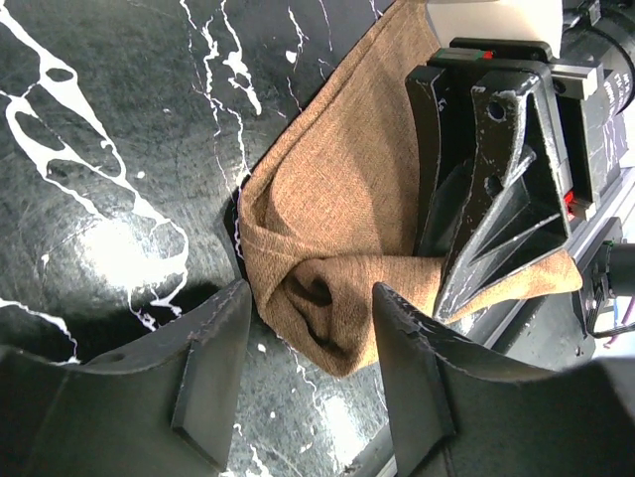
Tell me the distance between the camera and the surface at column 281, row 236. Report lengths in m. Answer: 0.159 m
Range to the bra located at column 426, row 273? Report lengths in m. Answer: Not in view
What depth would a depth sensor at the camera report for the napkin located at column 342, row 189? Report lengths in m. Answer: 0.196 m
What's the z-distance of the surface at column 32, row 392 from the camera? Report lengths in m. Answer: 0.035 m
